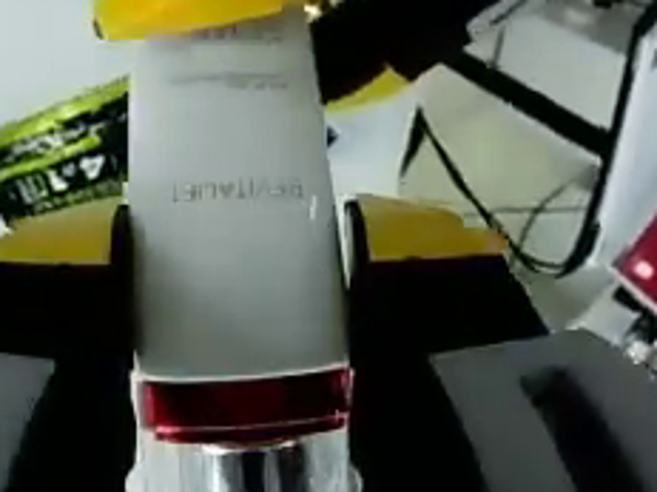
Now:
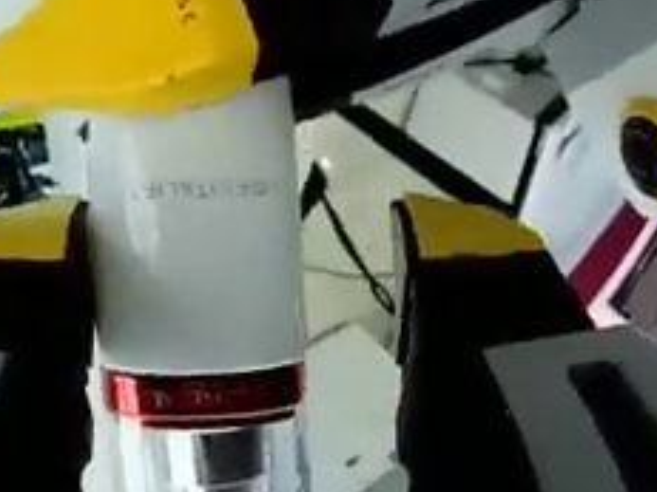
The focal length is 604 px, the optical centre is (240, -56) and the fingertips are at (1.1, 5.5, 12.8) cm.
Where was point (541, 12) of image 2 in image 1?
out of view
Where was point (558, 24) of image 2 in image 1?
out of view
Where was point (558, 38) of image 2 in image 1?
out of view
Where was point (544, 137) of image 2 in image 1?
[639, 50]
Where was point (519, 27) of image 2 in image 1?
out of view
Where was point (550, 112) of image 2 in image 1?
[643, 22]
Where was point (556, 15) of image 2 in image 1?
out of view
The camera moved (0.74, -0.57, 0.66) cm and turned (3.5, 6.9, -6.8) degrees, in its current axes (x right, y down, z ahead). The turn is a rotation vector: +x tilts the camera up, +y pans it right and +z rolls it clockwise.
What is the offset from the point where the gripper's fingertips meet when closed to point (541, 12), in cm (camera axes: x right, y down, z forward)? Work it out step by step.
In image 1: out of view, so can't triangulate
Depth by eye ≈ 13.4 cm
Right of the camera ≈ 7.4 cm
Down from the camera ≈ 1.7 cm
Offset = (right, down, depth) - fingertips = (7.4, 1.7, 13.4) - (1.1, 5.5, 12.8) = (6.3, -3.8, 0.6) cm
Between the fingers? no
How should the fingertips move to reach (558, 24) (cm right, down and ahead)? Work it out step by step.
In image 1: out of view, so can't triangulate
Depth by eye ≈ 14.0 cm
Right of the camera ≈ 8.2 cm
Down from the camera ≈ 2.1 cm
Offset = (right, down, depth) - fingertips = (8.2, 2.1, 14.0) - (1.1, 5.5, 12.8) = (7.1, -3.4, 1.2) cm
Between the fingers? no
